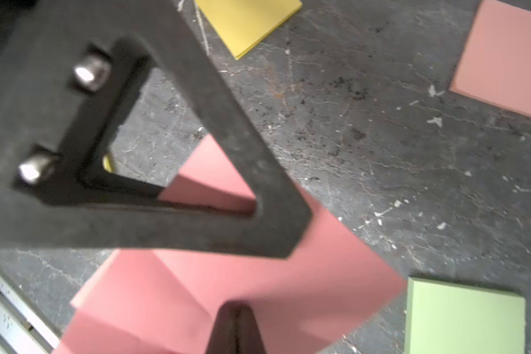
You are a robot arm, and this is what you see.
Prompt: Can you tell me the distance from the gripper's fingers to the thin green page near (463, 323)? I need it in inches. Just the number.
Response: 9.1

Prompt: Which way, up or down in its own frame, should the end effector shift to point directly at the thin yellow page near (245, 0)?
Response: up

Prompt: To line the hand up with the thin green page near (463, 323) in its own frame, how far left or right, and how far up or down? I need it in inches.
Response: 6.7 right, 5.0 down

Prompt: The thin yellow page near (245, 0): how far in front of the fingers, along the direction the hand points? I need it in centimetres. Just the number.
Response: 25.5

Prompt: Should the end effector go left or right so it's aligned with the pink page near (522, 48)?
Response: right

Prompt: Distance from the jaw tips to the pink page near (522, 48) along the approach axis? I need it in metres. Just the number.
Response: 0.193

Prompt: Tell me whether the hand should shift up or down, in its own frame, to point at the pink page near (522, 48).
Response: up

